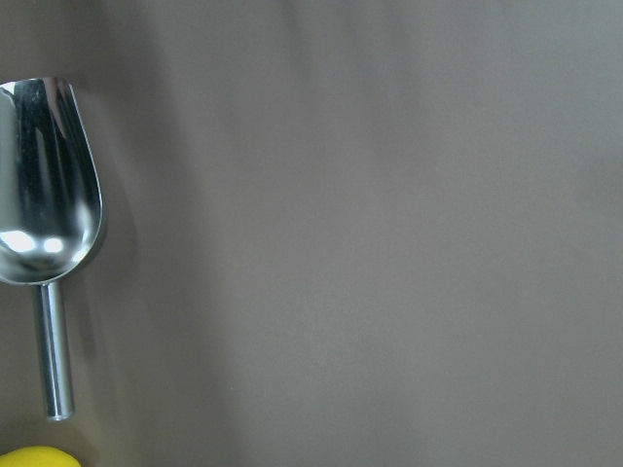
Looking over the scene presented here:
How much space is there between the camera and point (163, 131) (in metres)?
0.336

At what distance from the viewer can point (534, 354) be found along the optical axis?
36.3cm

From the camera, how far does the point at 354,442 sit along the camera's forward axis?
1.219ft

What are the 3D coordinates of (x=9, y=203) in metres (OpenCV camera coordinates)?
(-0.212, -0.020, 0.313)

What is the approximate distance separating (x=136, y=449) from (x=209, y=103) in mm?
286

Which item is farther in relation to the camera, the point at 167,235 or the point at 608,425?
the point at 608,425

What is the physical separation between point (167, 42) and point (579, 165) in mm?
321

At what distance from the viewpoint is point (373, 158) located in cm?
34.0

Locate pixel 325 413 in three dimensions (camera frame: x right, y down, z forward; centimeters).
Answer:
(1.1, 14.9, 36.8)

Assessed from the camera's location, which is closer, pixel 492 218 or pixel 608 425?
pixel 492 218

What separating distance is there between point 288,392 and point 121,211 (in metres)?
0.194

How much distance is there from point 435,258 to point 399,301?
0.144 ft

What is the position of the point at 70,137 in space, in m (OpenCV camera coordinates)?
(-0.172, -0.067, 0.320)

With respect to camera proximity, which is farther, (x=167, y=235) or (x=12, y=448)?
(x=12, y=448)

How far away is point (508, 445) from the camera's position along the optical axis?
373mm

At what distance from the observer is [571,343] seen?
36.2 centimetres

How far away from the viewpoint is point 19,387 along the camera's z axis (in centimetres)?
36.2

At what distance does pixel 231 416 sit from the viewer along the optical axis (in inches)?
14.45

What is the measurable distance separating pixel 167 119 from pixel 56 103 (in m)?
0.077

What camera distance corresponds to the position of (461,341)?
1.183ft

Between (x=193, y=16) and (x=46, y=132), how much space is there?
13.4 cm
